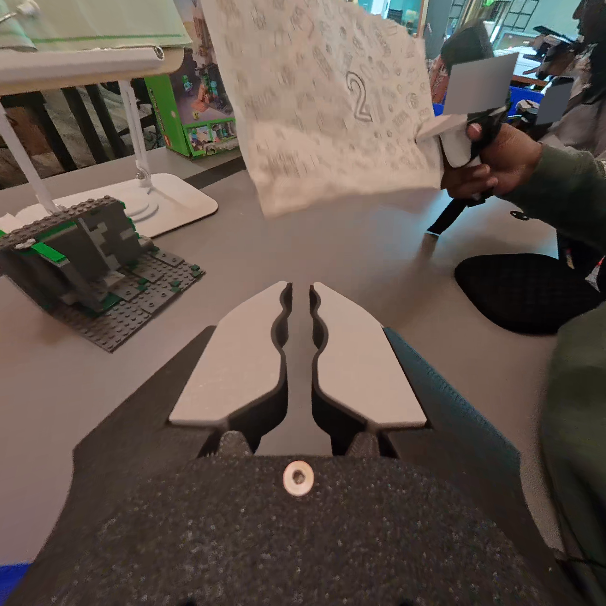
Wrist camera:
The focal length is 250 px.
Taking depth into account, the spot at pixel <4, 559> and the spot at pixel <239, 430> are 210mm apart.
Taking depth into account, the spot at pixel <21, 352> and the spot at pixel <513, 347> are 490mm apart.
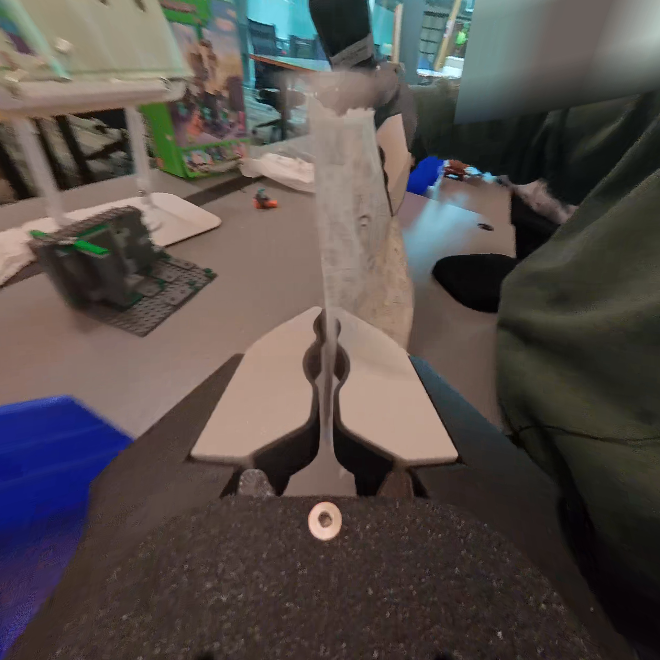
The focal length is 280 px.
Taking depth into account, the spot at pixel <228, 503> and the spot at pixel <61, 498> are 209mm apart.
Taking depth into account, the spot at pixel <564, 366> and the spot at pixel <457, 18> are 6896mm apart.
